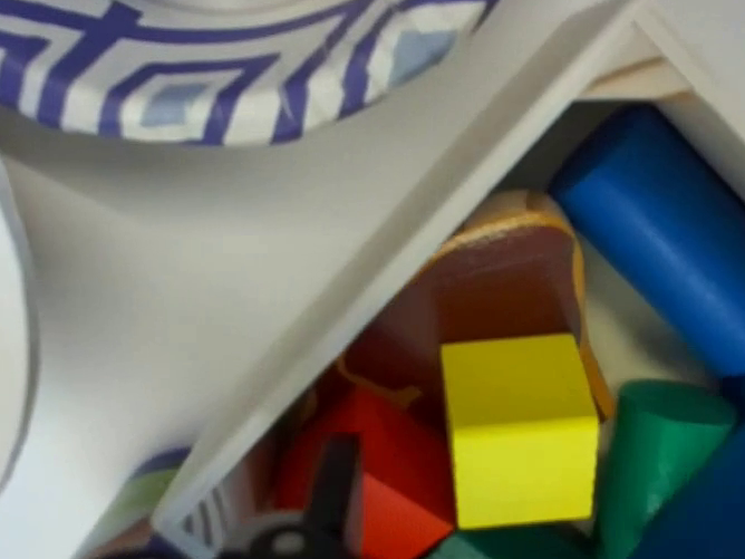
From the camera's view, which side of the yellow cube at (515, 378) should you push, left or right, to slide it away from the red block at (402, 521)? left
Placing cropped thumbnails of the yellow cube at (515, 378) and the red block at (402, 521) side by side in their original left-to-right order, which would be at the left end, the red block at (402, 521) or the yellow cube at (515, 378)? the red block
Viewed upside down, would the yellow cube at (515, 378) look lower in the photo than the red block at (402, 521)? yes
